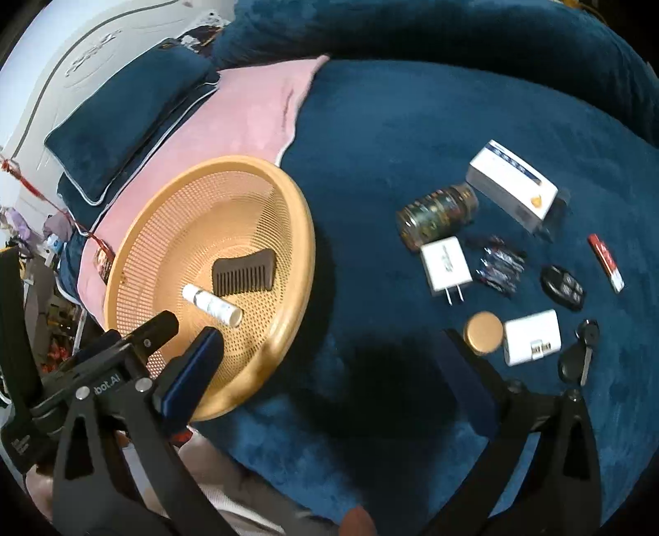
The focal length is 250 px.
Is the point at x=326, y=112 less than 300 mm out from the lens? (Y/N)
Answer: N.
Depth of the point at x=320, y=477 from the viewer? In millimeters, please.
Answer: That's 185 mm.
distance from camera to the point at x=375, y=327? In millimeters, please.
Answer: 236 mm, roughly.
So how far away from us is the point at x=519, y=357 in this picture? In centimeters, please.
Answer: It's about 16.9 cm away.
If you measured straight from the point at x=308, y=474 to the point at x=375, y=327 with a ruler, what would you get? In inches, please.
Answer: About 6.8 in, straight-line.
